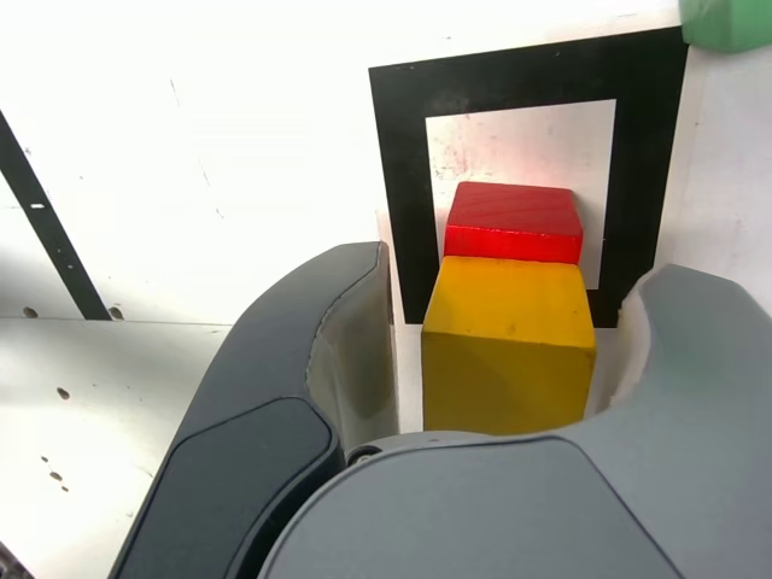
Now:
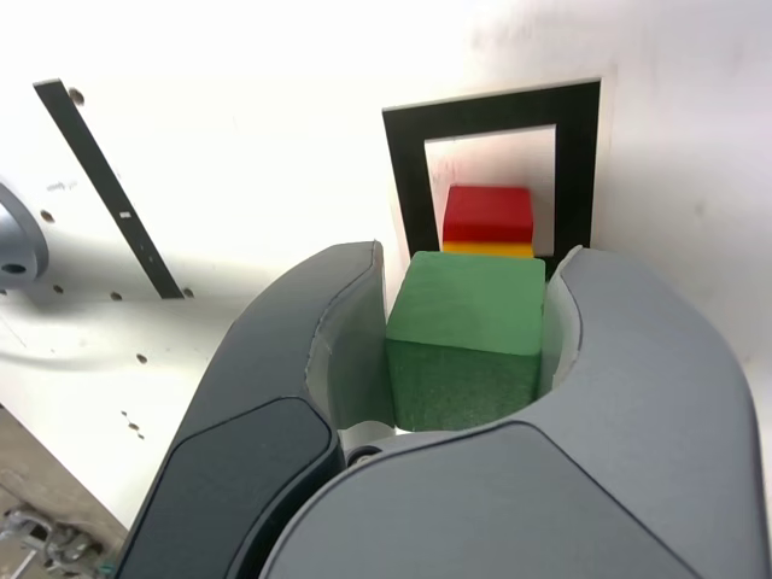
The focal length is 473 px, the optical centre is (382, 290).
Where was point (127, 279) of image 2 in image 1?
[42, 290]
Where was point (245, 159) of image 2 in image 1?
[185, 136]
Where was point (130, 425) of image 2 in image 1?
[52, 474]
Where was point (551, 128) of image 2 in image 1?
[609, 106]
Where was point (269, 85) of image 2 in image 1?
[217, 29]
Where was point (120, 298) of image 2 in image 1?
[35, 315]
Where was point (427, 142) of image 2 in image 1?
[430, 121]
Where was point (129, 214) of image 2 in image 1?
[42, 204]
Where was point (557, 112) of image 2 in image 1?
[620, 81]
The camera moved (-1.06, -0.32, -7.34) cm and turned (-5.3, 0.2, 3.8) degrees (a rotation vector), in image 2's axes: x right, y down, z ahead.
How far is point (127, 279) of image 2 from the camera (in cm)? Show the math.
Same point in image 1: (42, 290)
Lens distortion: small
Corrected for the turn = (42, 290) rotated by (5.3, -0.2, -3.8) degrees = (38, 269)
Shift in x = 38 - 127 = -89 px
Pixels from centre = 38 - 382 = -344 px
Depth = (focal length × move right - pixels from centre × move ahead) / shift = (473 × (-1.06) - (-344) × (-7.34)) / (-89) = (-501.38 - 2524.96) / (-89) = -3026.34 / (-89) = 34.0 cm
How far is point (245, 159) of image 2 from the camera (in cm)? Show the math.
Same point in image 1: (185, 136)
Lens distortion: small
Corrected for the turn = (185, 136) rotated by (5.3, -0.2, -3.8) degrees = (165, 100)
Shift in x = 165 - 245 = -80 px
Pixels from centre = 165 - 382 = -217 px
Depth = (focal length × move right - pixels from centre × move ahead) / shift = (473 × (-1.06) - (-217) × (-7.34)) / (-80) = (-501.38 - 1592.78) / (-80) = -2094.16 / (-80) = 26.2 cm
